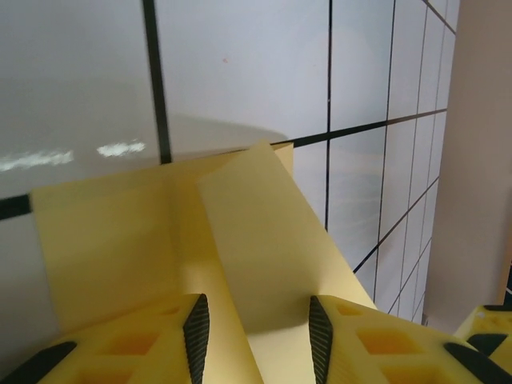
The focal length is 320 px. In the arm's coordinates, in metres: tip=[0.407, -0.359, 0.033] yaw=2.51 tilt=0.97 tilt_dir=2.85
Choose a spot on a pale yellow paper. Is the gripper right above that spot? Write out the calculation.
Pale yellow paper: at (280, 256)
Spot straight below the gripper: (259, 309)
Gap right in the image ≈ 0.010 m
Gap up in the image ≈ 0.013 m
Image right, in the arm's axes = (cos(yaw), sin(yaw)) = (cos(2.51), sin(2.51)) = (-0.807, 0.590)
Image up, in the arm's axes = (-sin(yaw), cos(yaw)) = (-0.590, -0.807)
Move = gap right × image right + gap up × image up = 0.010 × (-0.807, 0.590) + 0.013 × (-0.590, -0.807) = (-0.016, -0.005) m
Target = tip + move = (0.407, -0.359) + (-0.016, -0.005) = (0.391, -0.364) m
Length of the move = √((-0.016)² + (-0.005)²) = 0.017 m
Lined up (within 0.02 m)? 0.017 < 0.02, so yes
